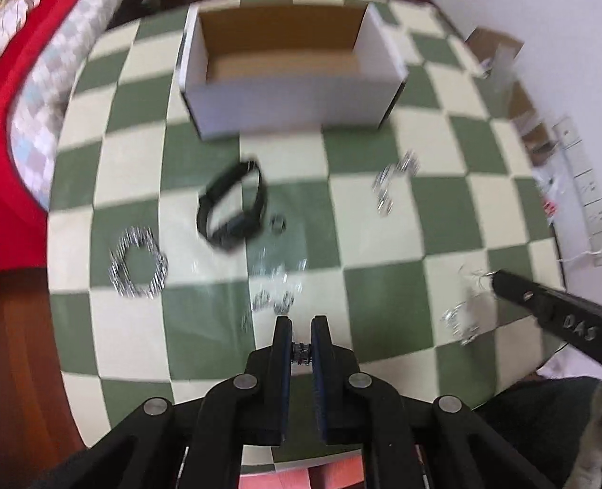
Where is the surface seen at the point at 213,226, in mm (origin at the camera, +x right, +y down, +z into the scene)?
(-71, -15, 231)

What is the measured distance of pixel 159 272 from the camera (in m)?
0.219

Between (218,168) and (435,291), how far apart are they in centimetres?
21.8

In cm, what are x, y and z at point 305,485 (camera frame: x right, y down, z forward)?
(1.3, 60.6, 54.6)

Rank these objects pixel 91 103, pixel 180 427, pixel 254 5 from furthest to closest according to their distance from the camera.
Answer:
pixel 91 103
pixel 254 5
pixel 180 427

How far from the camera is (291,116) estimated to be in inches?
9.36

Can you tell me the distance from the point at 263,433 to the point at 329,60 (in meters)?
0.336

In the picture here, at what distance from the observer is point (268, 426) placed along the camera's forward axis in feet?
0.203

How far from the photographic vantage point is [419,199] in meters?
0.251

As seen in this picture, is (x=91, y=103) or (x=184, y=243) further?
(x=91, y=103)

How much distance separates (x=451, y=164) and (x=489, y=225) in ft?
0.242

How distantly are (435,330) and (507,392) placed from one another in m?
0.123

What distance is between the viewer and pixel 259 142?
0.250 m

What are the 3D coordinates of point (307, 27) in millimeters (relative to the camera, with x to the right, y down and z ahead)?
(7, -230, 245)

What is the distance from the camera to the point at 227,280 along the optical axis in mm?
223

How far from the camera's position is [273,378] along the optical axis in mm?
77

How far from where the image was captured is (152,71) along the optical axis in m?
0.262

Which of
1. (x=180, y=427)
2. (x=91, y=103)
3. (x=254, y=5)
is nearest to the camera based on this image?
(x=180, y=427)

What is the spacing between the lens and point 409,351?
222mm

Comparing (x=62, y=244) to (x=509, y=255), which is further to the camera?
(x=509, y=255)

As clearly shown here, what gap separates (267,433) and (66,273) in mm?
261

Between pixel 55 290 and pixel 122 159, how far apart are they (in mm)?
146

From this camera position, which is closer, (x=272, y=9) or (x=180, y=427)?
(x=180, y=427)
